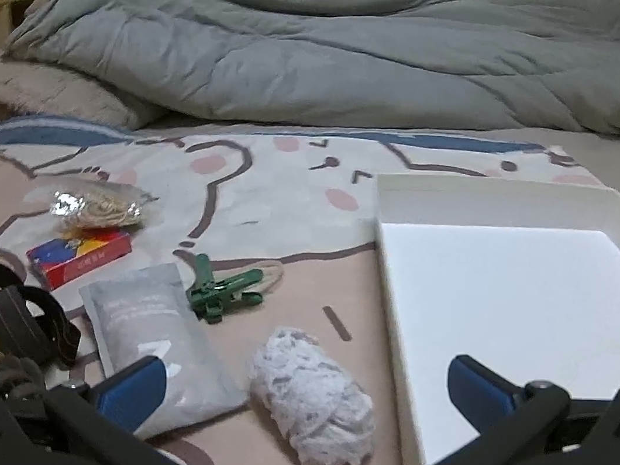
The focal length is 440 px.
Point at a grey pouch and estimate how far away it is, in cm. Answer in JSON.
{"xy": [140, 314], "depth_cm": 25.5}
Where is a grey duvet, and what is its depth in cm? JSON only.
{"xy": [205, 44], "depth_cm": 70.4}
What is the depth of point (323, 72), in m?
0.700
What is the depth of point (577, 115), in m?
0.731
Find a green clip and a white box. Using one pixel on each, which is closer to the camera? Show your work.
Green clip: pixel (212, 298), depth ≈ 28.6 cm
White box: pixel (556, 282), depth ≈ 32.7 cm
Depths: 28.6 < 32.7
Closer: green clip
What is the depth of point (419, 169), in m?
0.514
